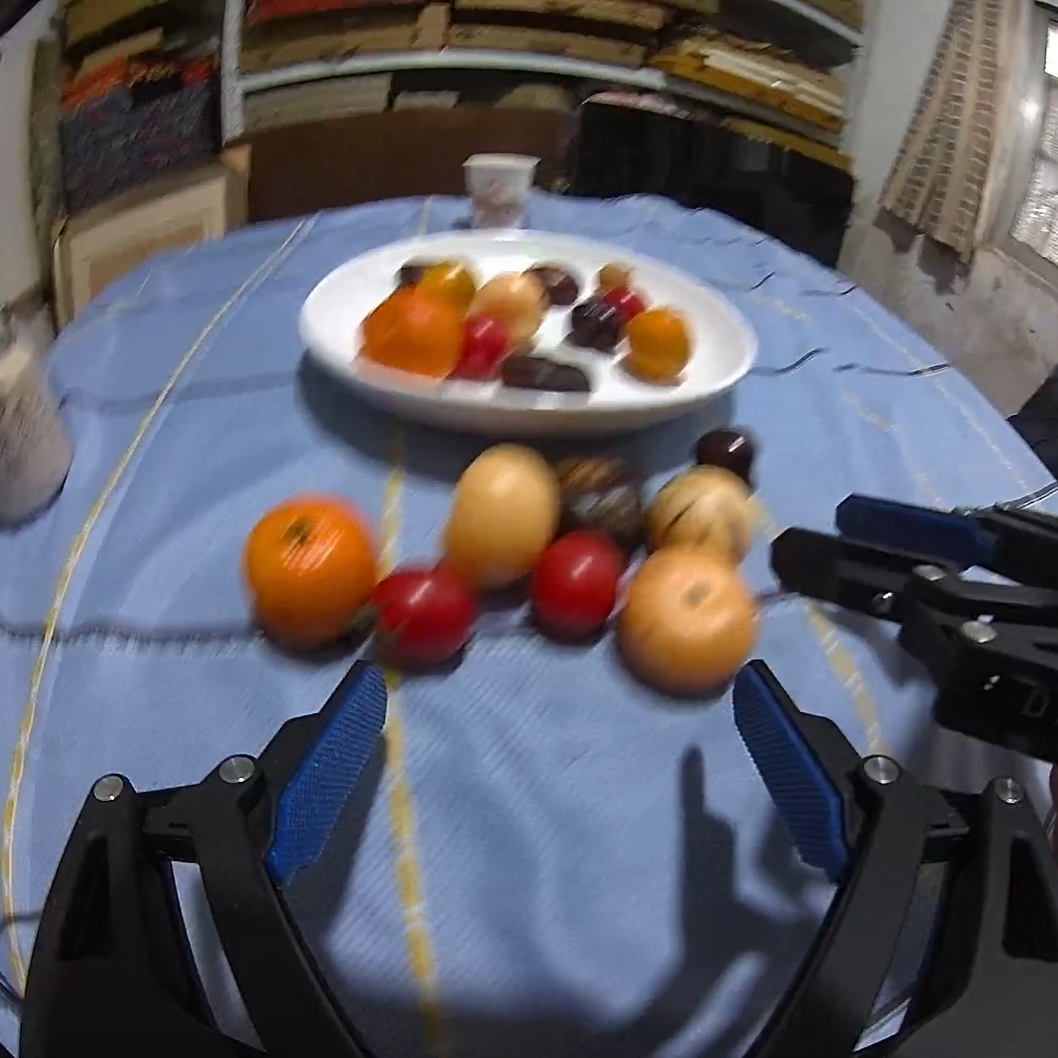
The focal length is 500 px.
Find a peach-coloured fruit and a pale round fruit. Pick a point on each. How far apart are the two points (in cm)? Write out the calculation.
Peach-coloured fruit: at (684, 618), depth ≈ 13.7 cm
Pale round fruit: at (501, 512), depth ≈ 14.9 cm
Gap across the image ≈ 6.1 cm
Depth gap = 14.9 - 13.7 = 1.2 cm
Distance = √(gap across the image² + depth gap²) = √(6.1² + 1.2²) = 6.2 cm
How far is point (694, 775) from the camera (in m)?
0.131
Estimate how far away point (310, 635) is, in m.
0.133
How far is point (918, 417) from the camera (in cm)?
30.7
